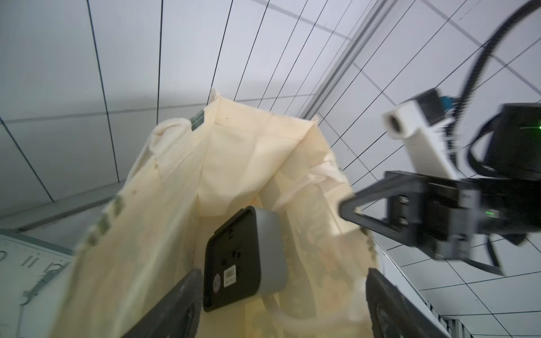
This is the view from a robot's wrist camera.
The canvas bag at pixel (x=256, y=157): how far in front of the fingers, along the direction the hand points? Around 0.166 m forward.
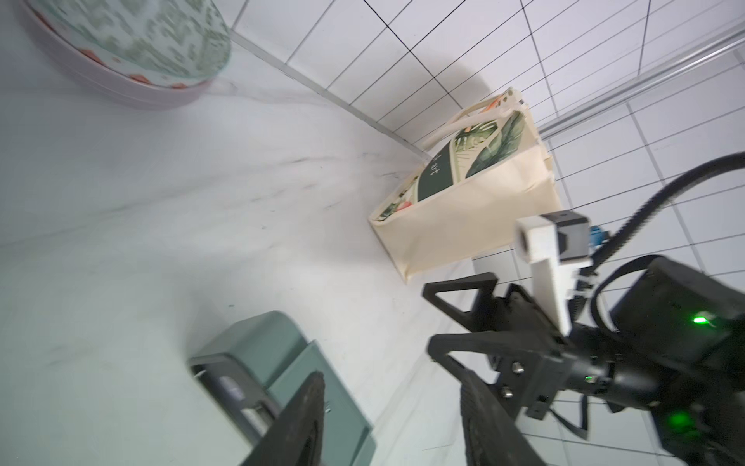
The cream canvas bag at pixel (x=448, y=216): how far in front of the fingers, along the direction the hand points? Around 0.299 m forward.
